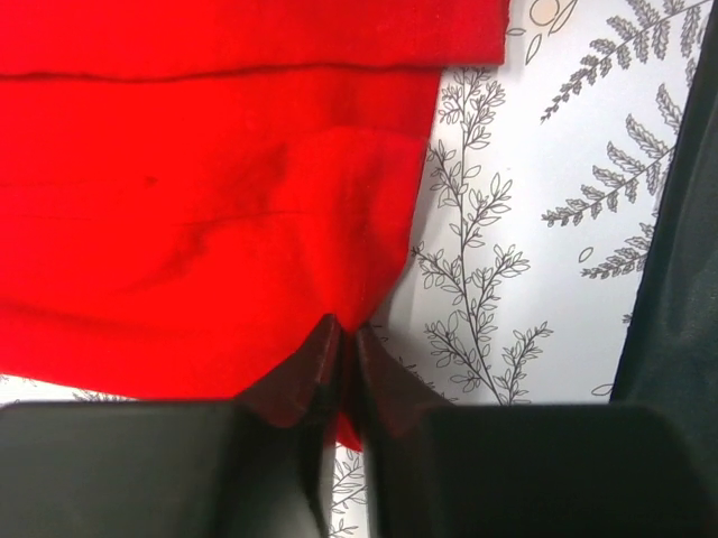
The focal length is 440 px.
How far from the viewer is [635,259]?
12.4 cm

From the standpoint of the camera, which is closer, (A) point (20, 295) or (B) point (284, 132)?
(B) point (284, 132)

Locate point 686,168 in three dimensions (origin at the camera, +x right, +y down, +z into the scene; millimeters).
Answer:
(89, -28, 116)

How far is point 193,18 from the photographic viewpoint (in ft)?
0.457

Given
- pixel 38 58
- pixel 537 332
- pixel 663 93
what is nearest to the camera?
pixel 663 93

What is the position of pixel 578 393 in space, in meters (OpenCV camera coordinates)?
(0.072, 0.038, 0.137)

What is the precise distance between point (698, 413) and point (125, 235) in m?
0.198

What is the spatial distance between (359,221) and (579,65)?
0.244 feet

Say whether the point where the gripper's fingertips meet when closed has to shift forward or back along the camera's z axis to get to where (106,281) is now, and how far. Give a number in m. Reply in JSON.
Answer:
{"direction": "forward", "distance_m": 0.021}

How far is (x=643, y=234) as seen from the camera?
0.122 meters

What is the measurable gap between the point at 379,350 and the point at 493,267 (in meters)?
0.049

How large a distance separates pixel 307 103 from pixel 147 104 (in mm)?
61

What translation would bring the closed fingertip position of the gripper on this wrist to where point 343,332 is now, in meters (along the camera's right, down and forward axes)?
(-0.001, 0.001, -0.009)

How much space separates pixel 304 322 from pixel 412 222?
0.171ft

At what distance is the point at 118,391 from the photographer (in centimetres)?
18.1

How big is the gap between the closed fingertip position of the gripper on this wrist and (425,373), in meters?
0.032

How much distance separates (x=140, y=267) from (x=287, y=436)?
0.448 feet

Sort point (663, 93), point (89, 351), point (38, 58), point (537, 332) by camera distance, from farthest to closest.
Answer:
point (89, 351), point (38, 58), point (537, 332), point (663, 93)

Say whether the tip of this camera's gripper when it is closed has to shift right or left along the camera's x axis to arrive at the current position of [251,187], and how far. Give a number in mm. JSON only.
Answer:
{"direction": "left", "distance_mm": 32}

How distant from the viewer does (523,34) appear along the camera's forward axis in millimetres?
119

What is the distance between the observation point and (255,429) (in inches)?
1.64

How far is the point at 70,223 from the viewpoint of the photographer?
0.170 meters

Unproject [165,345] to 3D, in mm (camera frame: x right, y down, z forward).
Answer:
(-73, 29, 172)

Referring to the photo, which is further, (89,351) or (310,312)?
(89,351)

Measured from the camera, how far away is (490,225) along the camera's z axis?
13.3 centimetres

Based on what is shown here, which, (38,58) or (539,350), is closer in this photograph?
(539,350)

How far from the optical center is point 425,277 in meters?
0.142
